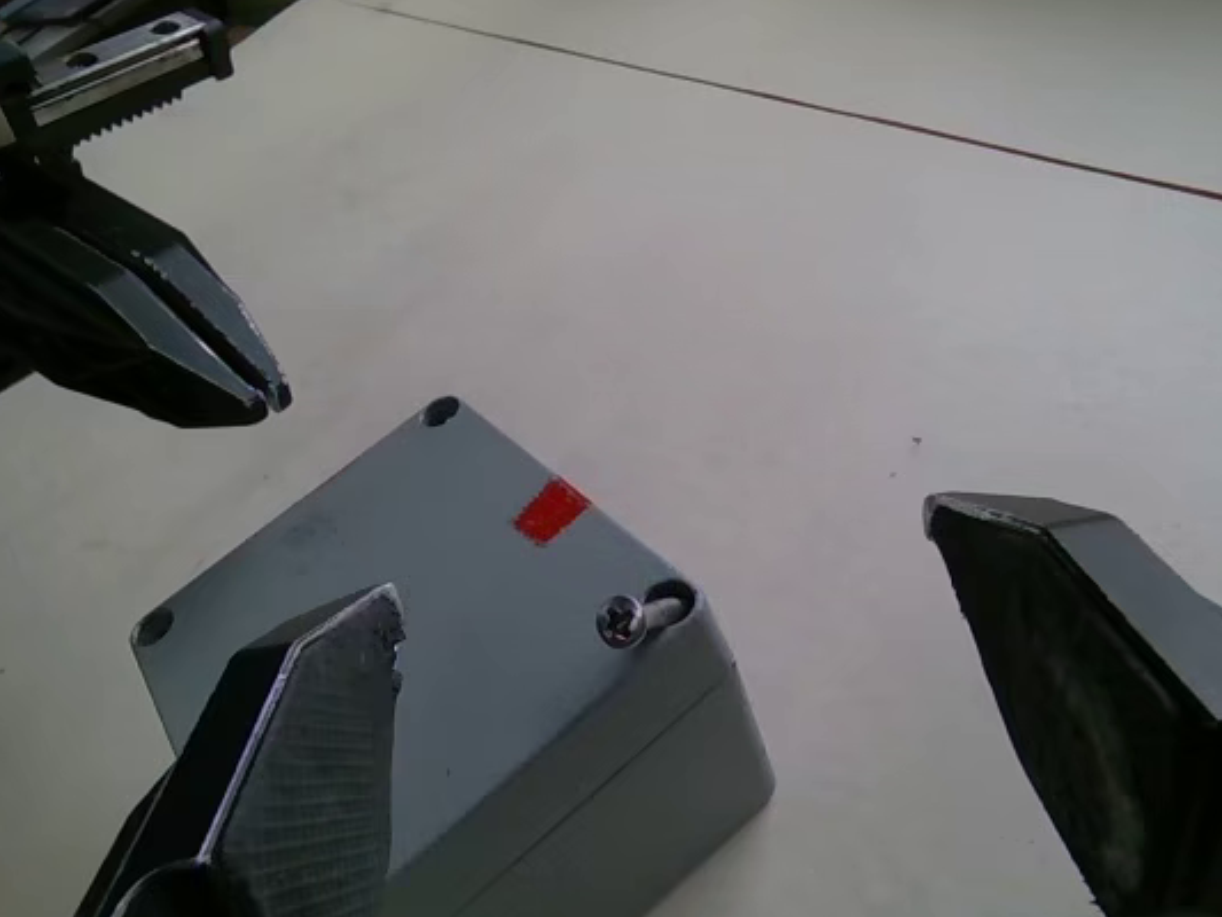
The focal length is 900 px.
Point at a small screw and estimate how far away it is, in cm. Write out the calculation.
Location: (627, 620)
Endpoints: (597, 622), (675, 622)
Size in the image = 675 - 597 = 78 px
Actual size ≈ 1.1 cm
Distance = focal length * actual size / size in the image = 900 * 1.1 / 78 = 12.7 cm
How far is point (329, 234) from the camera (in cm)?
34.2
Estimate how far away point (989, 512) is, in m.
0.086
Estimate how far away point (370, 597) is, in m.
0.102
